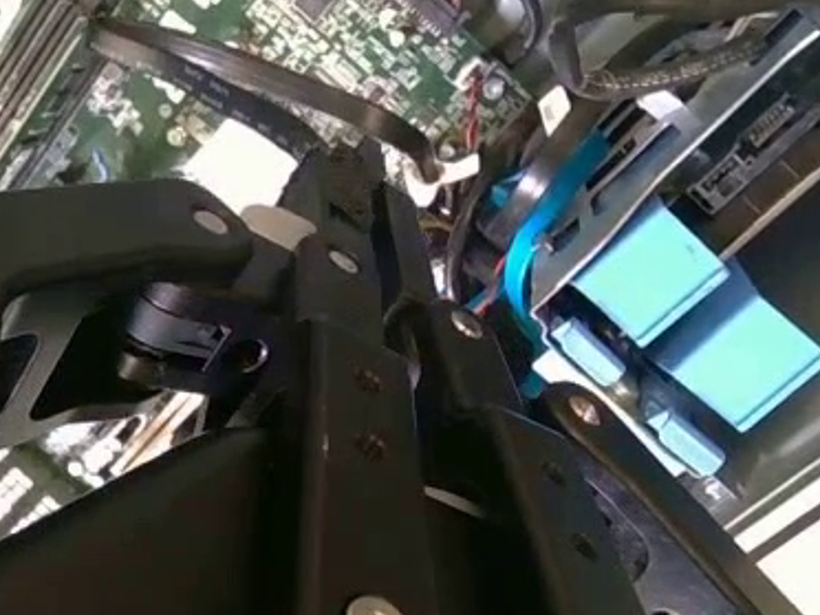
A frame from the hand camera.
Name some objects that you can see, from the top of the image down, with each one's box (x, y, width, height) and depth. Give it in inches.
- blue cable: [503, 132, 105, 216], 9.5 in
- black cable: [443, 154, 62, 148], 10.5 in
- blue plastic latch: [573, 201, 157, 145], 7.7 in
- blue plastic latch: [551, 320, 75, 68], 7.9 in
- blue plastic latch: [648, 408, 77, 68], 7.9 in

